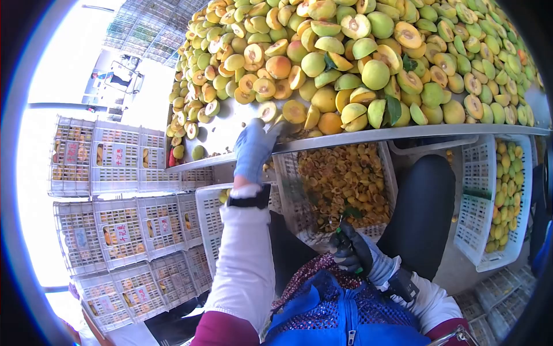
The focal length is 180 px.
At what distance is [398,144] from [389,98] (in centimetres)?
22.6

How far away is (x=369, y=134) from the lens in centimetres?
31.5

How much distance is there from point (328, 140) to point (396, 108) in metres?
0.152

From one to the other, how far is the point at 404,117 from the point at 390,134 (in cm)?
5.4

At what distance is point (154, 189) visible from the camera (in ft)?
2.358

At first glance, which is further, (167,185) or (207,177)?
(207,177)

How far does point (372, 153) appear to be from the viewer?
0.578 meters

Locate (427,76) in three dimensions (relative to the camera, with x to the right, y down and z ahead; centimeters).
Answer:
(31.0, -22.2, 25.4)

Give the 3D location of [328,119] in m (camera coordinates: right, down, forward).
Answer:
(0.085, -0.122, 0.363)

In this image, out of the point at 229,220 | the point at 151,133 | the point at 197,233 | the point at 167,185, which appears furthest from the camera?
the point at 197,233

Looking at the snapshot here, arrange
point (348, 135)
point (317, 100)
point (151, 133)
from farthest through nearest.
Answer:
point (151, 133), point (317, 100), point (348, 135)

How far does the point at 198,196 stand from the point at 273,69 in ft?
2.316

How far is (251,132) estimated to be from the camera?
344mm

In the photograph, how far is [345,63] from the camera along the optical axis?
280 mm

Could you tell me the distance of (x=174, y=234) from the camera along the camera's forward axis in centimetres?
83.6

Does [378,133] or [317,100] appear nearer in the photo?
[378,133]

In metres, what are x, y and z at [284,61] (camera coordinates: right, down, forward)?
(-0.010, -0.266, 0.350)

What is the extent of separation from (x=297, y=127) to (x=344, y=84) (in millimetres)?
154

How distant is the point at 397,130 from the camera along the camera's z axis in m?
0.292

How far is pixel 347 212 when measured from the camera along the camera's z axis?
0.659 meters

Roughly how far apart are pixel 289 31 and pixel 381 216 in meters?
0.711

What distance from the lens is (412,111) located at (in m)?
0.271

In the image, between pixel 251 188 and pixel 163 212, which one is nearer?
pixel 251 188
